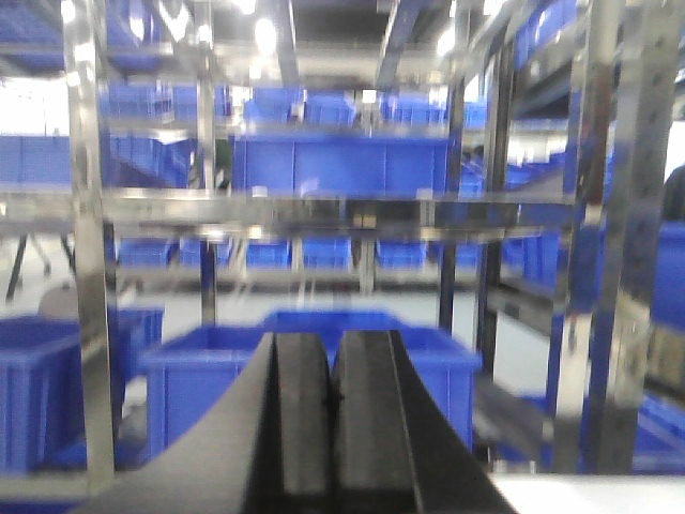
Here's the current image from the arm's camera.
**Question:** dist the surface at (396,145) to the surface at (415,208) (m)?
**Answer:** approximately 0.454 m

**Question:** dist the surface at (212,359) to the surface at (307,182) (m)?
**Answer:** approximately 0.489 m

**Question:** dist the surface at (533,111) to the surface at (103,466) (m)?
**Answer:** approximately 1.009 m

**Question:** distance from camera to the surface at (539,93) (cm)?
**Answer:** approximately 105.8 cm

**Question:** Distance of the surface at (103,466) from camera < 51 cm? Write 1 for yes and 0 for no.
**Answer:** 0

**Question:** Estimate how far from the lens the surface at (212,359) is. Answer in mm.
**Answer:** approximately 719 mm

